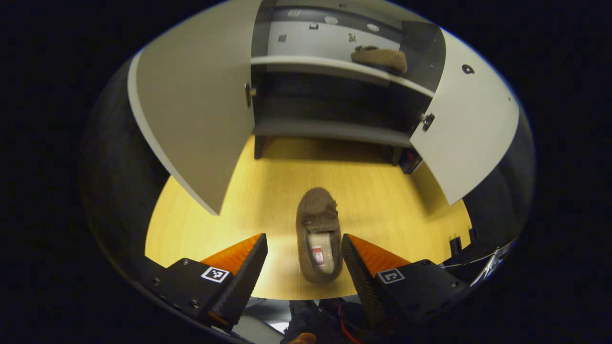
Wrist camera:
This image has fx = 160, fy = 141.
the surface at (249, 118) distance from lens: 27.9 centimeters.
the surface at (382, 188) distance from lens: 42.3 centimeters.
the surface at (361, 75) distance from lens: 38.0 centimeters.
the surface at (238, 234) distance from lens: 30.5 centimeters.
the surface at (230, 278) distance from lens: 6.1 centimeters.
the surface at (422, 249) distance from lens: 30.6 centimeters.
